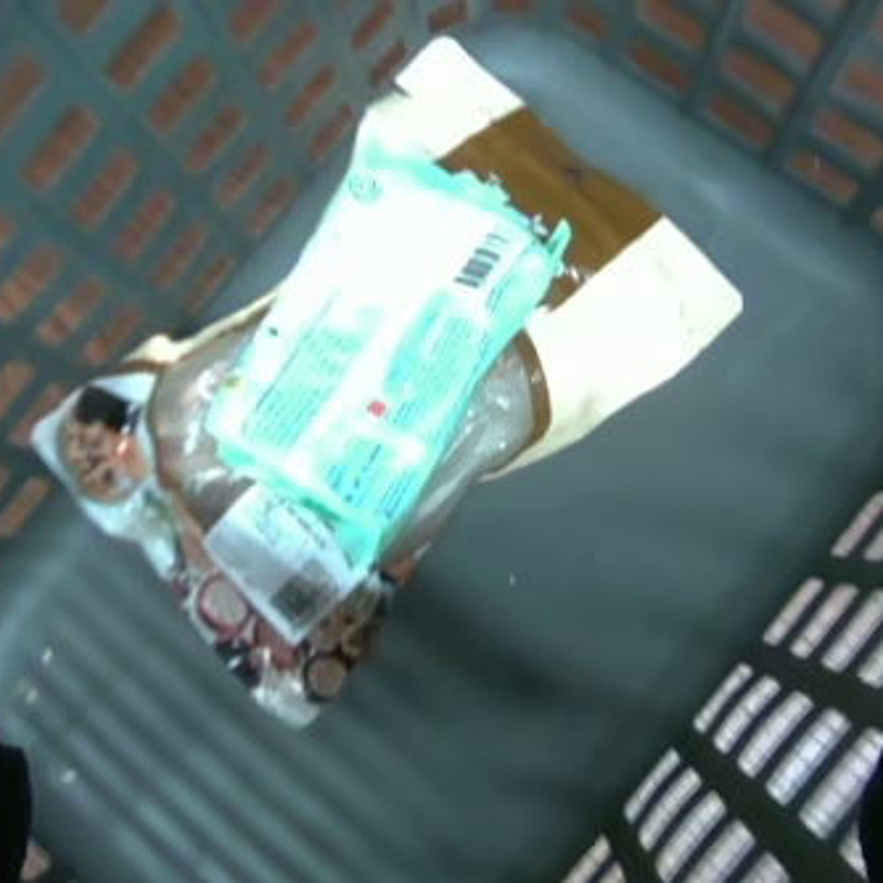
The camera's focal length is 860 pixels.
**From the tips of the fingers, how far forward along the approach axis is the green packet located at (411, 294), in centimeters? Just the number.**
20.0

